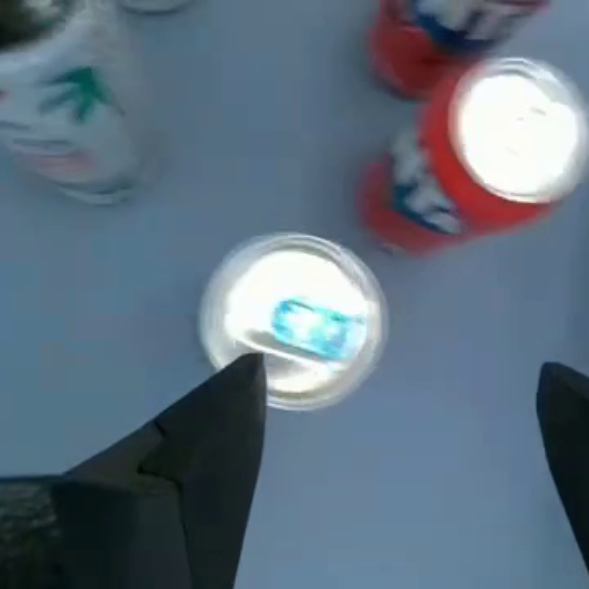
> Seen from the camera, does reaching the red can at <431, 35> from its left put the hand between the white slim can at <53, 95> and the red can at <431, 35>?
Yes.
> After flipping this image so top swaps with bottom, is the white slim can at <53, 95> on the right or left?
Left.
